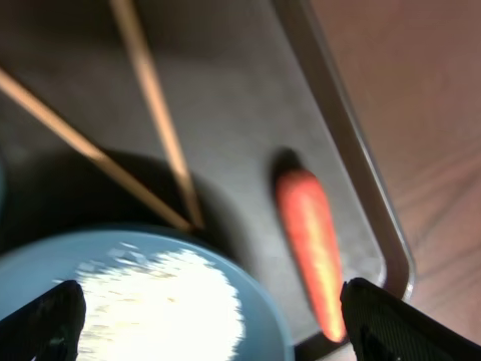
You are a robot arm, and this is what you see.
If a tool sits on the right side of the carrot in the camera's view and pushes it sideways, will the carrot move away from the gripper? no
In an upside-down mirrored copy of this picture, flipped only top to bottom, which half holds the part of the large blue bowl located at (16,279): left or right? left
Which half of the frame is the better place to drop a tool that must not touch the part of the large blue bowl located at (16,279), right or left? right
